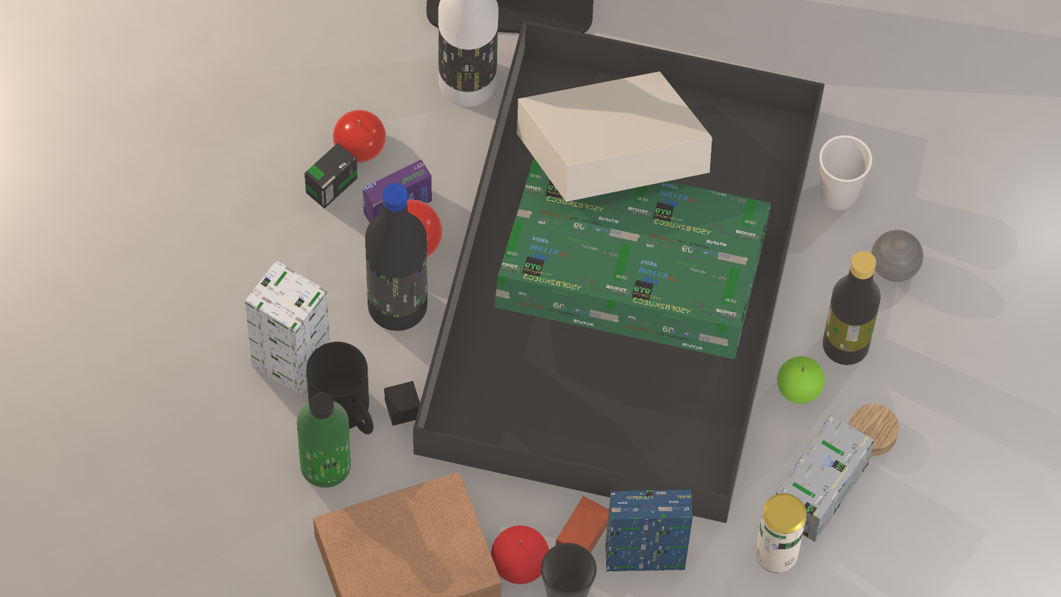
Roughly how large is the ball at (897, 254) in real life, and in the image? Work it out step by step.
Actual size ≈ 6.4 cm
Edges: (893, 231), (902, 280)
Apparent size = √((902 - 893)² + (280 - 231)²) = 50 px
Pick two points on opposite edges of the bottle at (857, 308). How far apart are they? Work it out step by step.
Actual size ≈ 5.9 cm
Edges: (830, 302), (877, 313)
Apparent size = √((877 - 830)² + (313 - 302)²) = 48 px
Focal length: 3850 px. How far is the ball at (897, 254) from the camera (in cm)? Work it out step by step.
Depth = focal length · actual size / apparent size = 3850 · 6.4 / 50 = 492.8 cm
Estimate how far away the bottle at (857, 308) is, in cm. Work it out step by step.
Depth = focal length · actual size / apparent size = 3850 · 5.9 / 48 = 473.2 cm
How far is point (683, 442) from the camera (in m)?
4.827
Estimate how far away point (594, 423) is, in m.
4.836
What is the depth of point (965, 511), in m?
4.797
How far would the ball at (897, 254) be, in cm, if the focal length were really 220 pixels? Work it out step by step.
Depth = focal length · actual size / apparent size = 220 · 6.4 / 50 = 28.2 cm
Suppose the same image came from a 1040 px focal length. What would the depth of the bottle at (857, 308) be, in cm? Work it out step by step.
Depth = focal length · actual size / apparent size = 1040 · 5.9 / 48 = 127.8 cm
